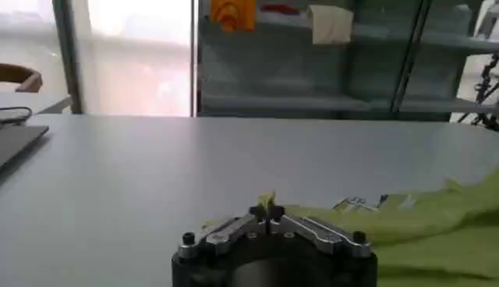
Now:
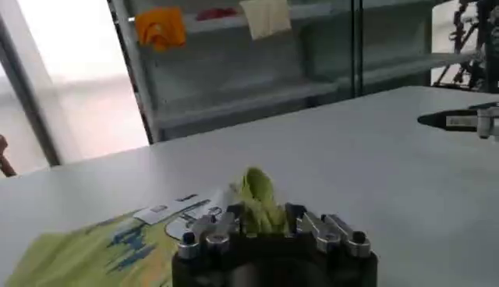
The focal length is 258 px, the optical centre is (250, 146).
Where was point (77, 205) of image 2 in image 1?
[201, 155]
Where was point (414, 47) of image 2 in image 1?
[442, 89]
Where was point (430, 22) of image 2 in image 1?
[462, 69]
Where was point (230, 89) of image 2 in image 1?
[269, 84]
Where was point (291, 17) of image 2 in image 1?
[352, 32]
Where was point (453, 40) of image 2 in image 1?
[477, 90]
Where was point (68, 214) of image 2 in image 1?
[197, 161]
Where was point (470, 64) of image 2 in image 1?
[487, 117]
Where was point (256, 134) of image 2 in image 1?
[339, 132]
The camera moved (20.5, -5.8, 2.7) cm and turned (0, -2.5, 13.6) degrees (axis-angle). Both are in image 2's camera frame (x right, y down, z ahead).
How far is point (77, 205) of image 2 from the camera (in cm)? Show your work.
Match in image 1: (201, 155)
Lens distortion: small
Without the rotation = (201, 155) rotated by (0, 2.5, -13.6) degrees = (216, 165)
Parallax in x = 216 - 77 = 139 px
Pixels from centre = 216 - 250 = -34 px
Depth = (focal length * move right - pixels from centre * move ahead) / parallax = (258 * 20.5 - (-34) * 2.7) / 139 = (5289 - (-91.8)) / 139 = 5380.8 / 139 = 38.7 cm
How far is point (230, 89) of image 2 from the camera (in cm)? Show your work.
Match in image 1: (269, 84)
Lens distortion: small
Without the rotation = (269, 84) rotated by (0, 2.5, -13.6) degrees = (265, 80)
Parallax in x = 265 - 230 = 35 px
Pixels from centre = 265 - 250 = 15 px
Depth = (focal length * move right - pixels from centre * move ahead) / parallax = (258 * 20.5 - 15 * 2.7) / 35 = (5289 - 40.5) / 35 = 5248.5 / 35 = 150.0 cm
